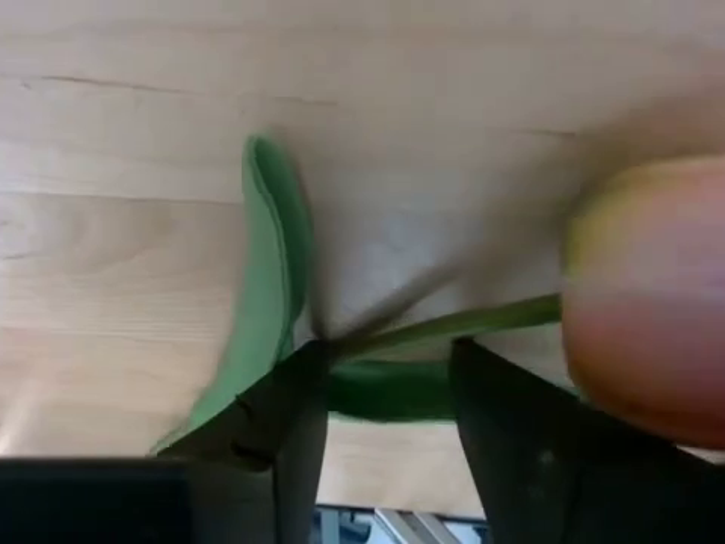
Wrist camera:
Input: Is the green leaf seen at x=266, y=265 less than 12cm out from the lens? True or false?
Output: True.
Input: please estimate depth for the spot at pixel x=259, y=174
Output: The spot at pixel x=259, y=174 lies at roughly 8.0cm from the camera.
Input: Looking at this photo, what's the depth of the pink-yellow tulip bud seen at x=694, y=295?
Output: The distance from the camera to the pink-yellow tulip bud seen at x=694, y=295 is 6.5cm.
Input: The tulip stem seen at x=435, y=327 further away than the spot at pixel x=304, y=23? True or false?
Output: True.
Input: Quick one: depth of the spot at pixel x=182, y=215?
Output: In camera coordinates, the spot at pixel x=182, y=215 has a depth of 8.9cm.
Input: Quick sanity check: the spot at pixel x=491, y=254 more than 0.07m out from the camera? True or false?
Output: True.
